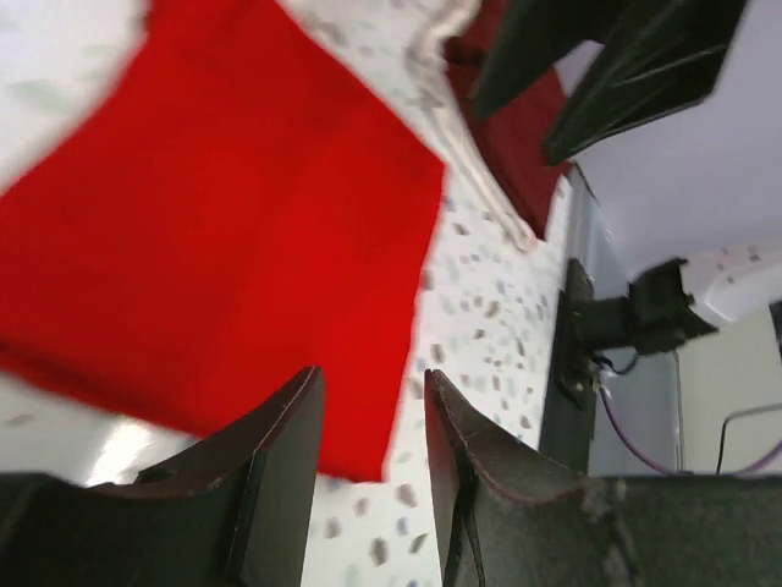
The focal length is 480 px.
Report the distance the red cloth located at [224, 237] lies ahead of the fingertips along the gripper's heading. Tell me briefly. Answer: About 99 mm.
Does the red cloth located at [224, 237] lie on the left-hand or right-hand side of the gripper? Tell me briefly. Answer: Left, no doubt.
